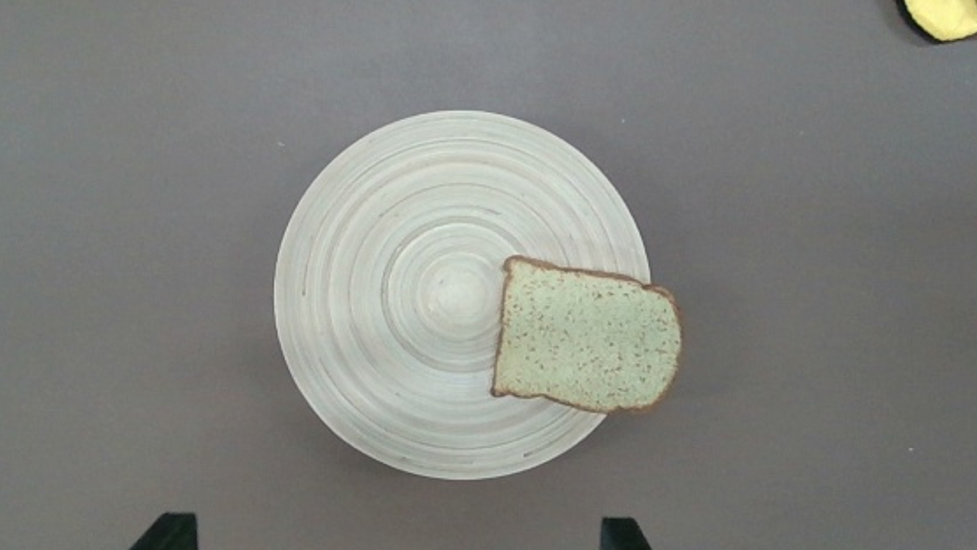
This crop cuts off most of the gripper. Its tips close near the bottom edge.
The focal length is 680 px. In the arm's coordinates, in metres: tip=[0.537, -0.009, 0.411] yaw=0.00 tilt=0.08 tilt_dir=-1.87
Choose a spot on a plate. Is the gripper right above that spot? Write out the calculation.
Plate: pixel (406, 229)
Spot straight below the gripper: (444, 265)
Offset right in the image ~ -0.030 m
Offset up in the image ~ 0.031 m
Image right, in the arm's axes = (cos(yaw), sin(yaw)) = (cos(0.00), sin(0.00)) = (1.000, 0.000)
Image up, in the arm's axes = (-sin(yaw), cos(yaw)) = (0.000, 1.000)
Move = offset right * image right + offset up * image up = -0.030 * (1.000, 0.000) + 0.031 * (0.000, 1.000) = (-0.030, 0.031) m
New position = tip + move = (0.537, -0.009) + (-0.030, 0.031) = (0.507, 0.022) m
Distance to move = sqrt((-0.030)**2 + 0.031**2) = 0.043 m
Lined up (within 0.02 m)? 0.043 >= 0.02, so no
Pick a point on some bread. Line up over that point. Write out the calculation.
Bread: pixel (589, 340)
Spot straight below the gripper: (444, 265)
Offset right in the image ~ 0.113 m
Offset up in the image ~ -0.054 m
Image right, in the arm's axes = (cos(yaw), sin(yaw)) = (cos(0.00), sin(0.00)) = (1.000, 0.000)
Image up, in the arm's axes = (-sin(yaw), cos(yaw)) = (0.000, 1.000)
Move = offset right * image right + offset up * image up = 0.113 * (1.000, 0.000) + (-0.054) * (0.000, 1.000) = (0.113, -0.054) m
New position = tip + move = (0.537, -0.009) + (0.113, -0.054) = (0.650, -0.063) m
Distance to move = sqrt(0.113**2 + (-0.054)**2) = 0.125 m
Lined up before the move (within 0.02 m)? 0.125 >= 0.02, so no
